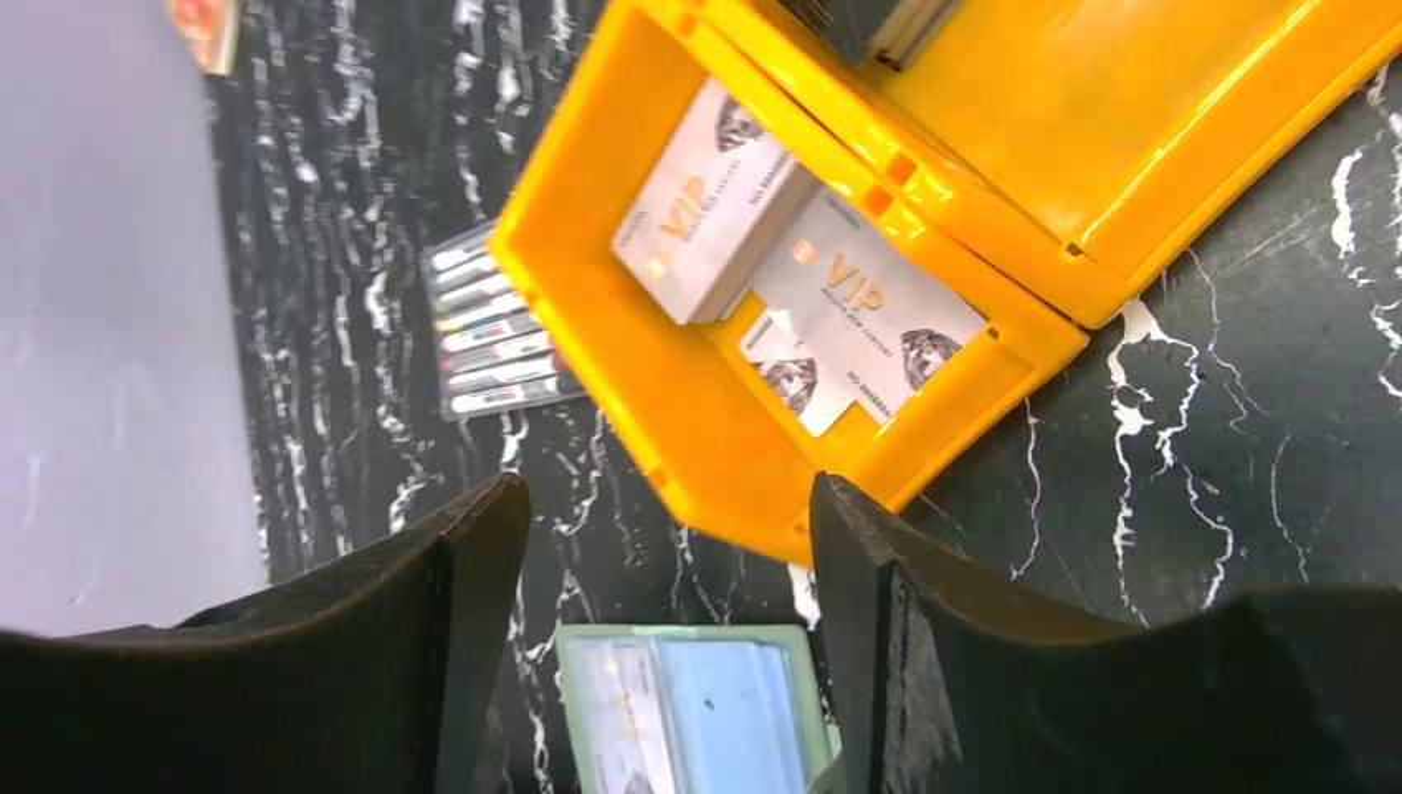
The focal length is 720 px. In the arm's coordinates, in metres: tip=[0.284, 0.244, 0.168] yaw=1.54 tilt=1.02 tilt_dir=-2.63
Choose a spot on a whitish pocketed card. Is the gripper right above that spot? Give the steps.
Whitish pocketed card: pixel (815, 396)
Going straight down, the gripper lands at: (889, 443)
Gap right in the image ≈ -0.047 m
Gap up in the image ≈ 0.013 m
Image right, in the arm's axes = (cos(yaw), sin(yaw)) = (cos(1.54), sin(1.54)) = (0.031, 1.000)
Image up, in the arm's axes = (-sin(yaw), cos(yaw)) = (-1.000, 0.031)
Move = gap right × image right + gap up × image up = -0.047 × (0.031, 1.000) + 0.013 × (-1.000, 0.031) = (-0.014, -0.047) m
Target = tip + move = (0.284, 0.244) + (-0.014, -0.047) = (0.270, 0.197) m
Length of the move = √((-0.014)² + (-0.047)²) = 0.049 m
Lined up (within 0.02 m)? 0.049 ≥ 0.02, so no
